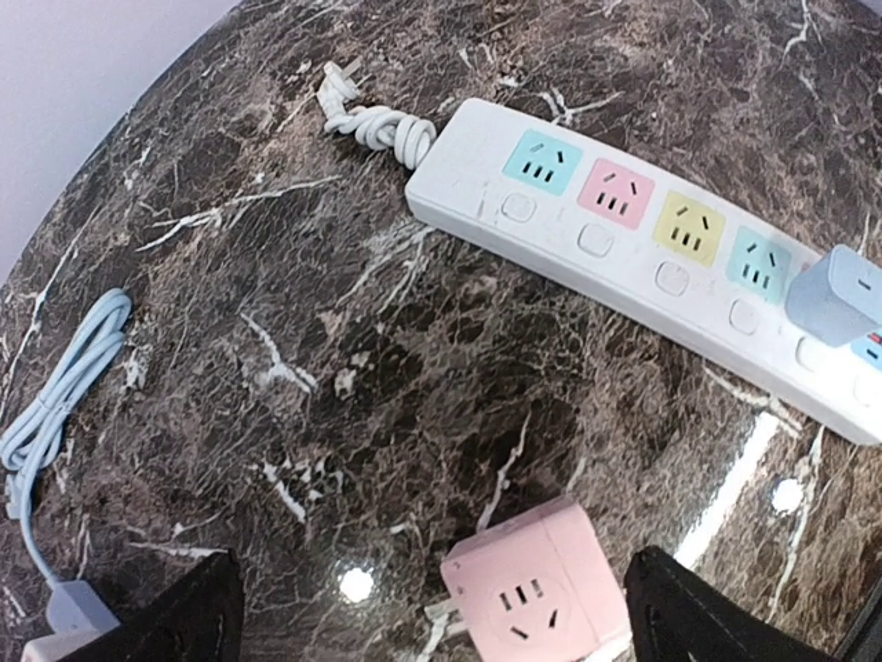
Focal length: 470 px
Which way should the camera turn, right or left, for the power strip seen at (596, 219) to still be visible after whatever is at the centre of the current view has left the frame?
Right.
If this photo were rotated 90 degrees counterclockwise, would the power strip end up nearer the top or bottom?
Top.
